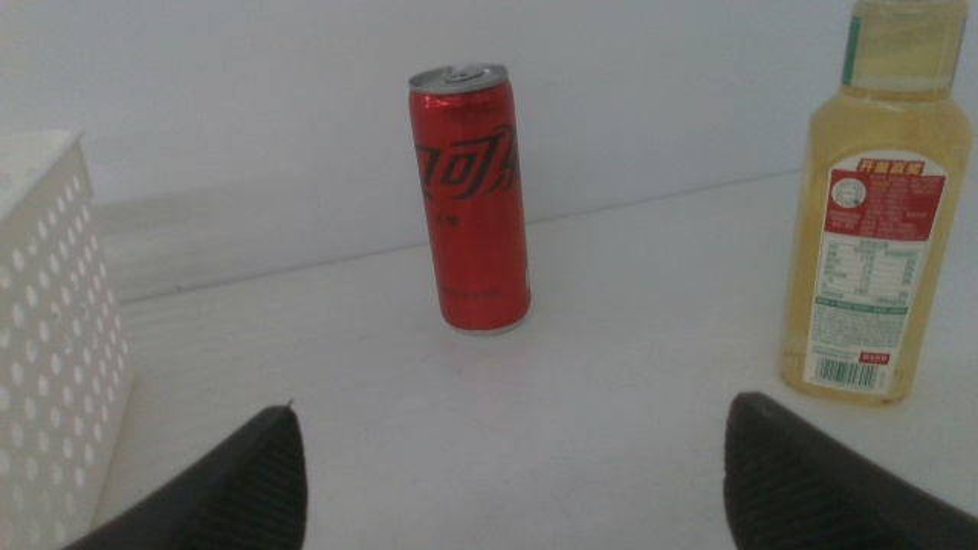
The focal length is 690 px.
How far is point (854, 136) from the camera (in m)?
0.28
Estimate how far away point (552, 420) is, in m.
0.34
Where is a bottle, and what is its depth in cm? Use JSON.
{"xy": [874, 214], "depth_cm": 28.7}
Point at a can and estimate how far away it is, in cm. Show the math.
Position in the image: (471, 200)
Edges: (456, 68), (489, 330)
Size in pixels = √((489 - 456)² + (330 - 68)²) = 264 px
Actual size ≈ 14.9 cm
Distance = focal length × actual size / size in pixels = 690 × 14.9 / 264 = 38.9 cm
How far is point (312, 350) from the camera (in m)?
0.42
